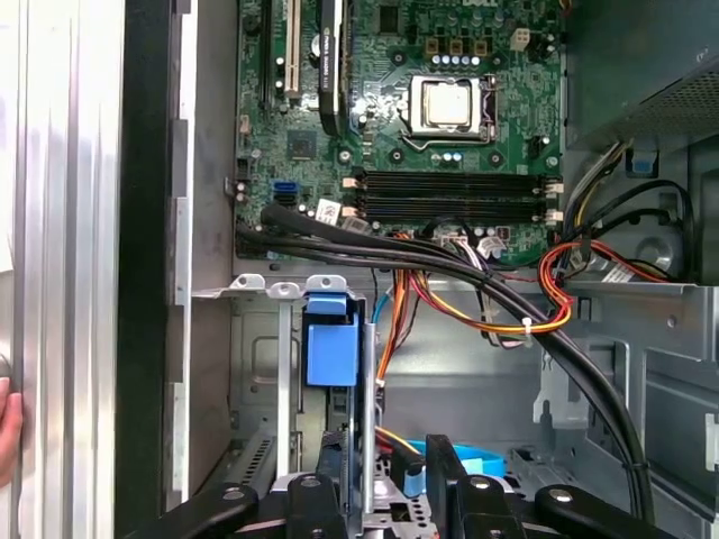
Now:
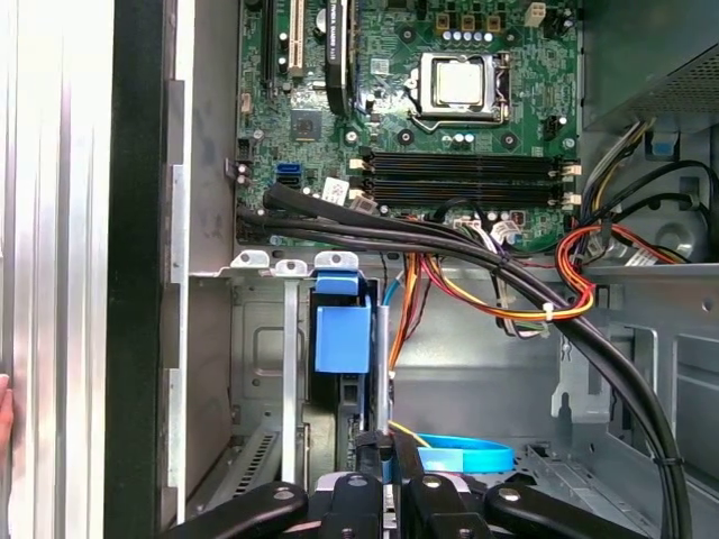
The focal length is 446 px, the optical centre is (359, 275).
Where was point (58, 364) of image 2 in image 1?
[66, 372]
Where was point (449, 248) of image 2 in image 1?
[436, 265]
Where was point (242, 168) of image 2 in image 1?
[240, 187]
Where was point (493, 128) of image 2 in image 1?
[480, 147]
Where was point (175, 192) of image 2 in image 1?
[179, 222]
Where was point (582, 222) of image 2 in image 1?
[564, 238]
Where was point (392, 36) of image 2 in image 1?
[384, 59]
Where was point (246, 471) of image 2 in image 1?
[244, 474]
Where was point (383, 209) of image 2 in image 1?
[375, 225]
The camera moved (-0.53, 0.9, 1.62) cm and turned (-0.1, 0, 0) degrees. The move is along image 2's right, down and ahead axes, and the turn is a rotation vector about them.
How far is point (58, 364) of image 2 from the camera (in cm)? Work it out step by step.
In image 1: (66, 372)
Lens distortion: small
Corrected for the turn = (66, 372) rotated by (0.1, 0, 0) degrees = (66, 371)
Shift in x = 66 - 58 = 8 px, too small to triangulate
Estimated depth: about 32.9 cm
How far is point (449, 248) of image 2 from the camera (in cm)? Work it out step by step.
In image 1: (436, 265)
Lens distortion: small
Corrected for the turn = (436, 265) rotated by (0.1, 0, 0) degrees = (436, 264)
Shift in y = 264 - 248 = 16 px
Pixels from centre = 264 - 275 = -11 px
Depth = (focal length * move down - pixels from centre * move ahead) / shift = (446 * 0.9 - (-11) * 1.62) / 16 = (401.4 - (-17.82)) / 16 = 419.22 / 16 = 26.2 cm
